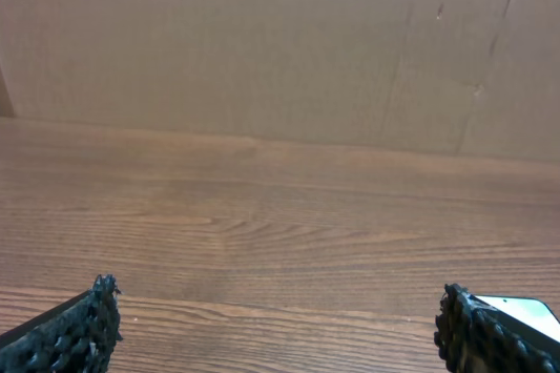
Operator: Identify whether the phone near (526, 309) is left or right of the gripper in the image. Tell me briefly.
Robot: Right, I think.
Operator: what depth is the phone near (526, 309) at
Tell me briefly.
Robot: I'd estimate 0.305 meters.
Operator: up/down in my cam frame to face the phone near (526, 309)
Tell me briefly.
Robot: Down, in the image.
